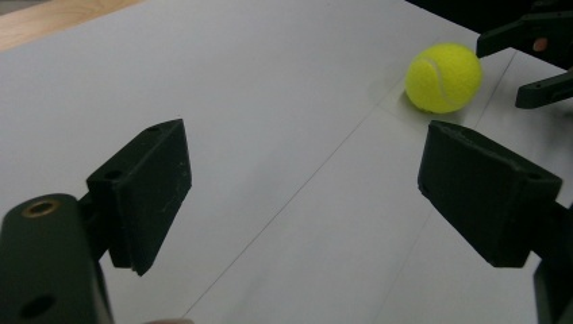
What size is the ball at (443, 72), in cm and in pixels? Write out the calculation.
Real span ≈ 6.2 cm
Endpoints: (443, 43), (443, 112)
Apparent span = 112 − 43 = 69 px
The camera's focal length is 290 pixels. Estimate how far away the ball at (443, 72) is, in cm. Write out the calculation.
Depth = focal length × real span / apparent span = 290 × 6.2 / 69 = 26.1 cm
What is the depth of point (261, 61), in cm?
31.7
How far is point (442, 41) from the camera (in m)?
0.40
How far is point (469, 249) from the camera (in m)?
0.22
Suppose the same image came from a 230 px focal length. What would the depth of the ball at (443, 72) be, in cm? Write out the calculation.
Depth = focal length × real span / apparent span = 230 × 6.2 / 69 = 20.7 cm
